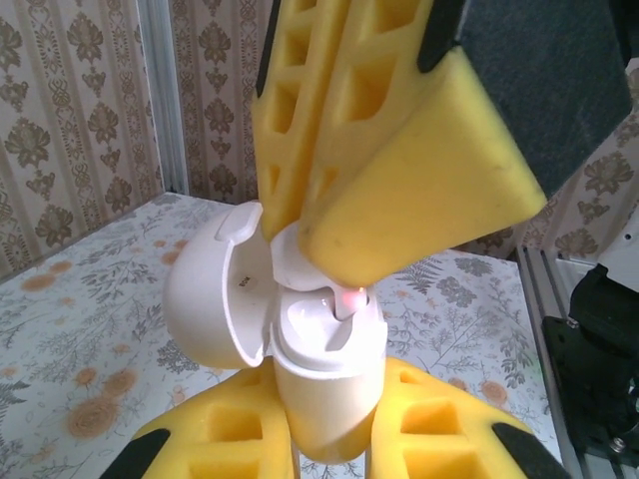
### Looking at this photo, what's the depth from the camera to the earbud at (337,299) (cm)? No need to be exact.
roughly 7 cm

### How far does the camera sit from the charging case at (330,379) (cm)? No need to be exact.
roughly 6 cm

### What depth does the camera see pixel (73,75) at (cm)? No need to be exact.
roughly 61 cm

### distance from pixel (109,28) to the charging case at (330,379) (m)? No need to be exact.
roughly 0.80 m

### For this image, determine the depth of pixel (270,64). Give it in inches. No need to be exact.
roughly 3 in

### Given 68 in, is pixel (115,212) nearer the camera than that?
yep

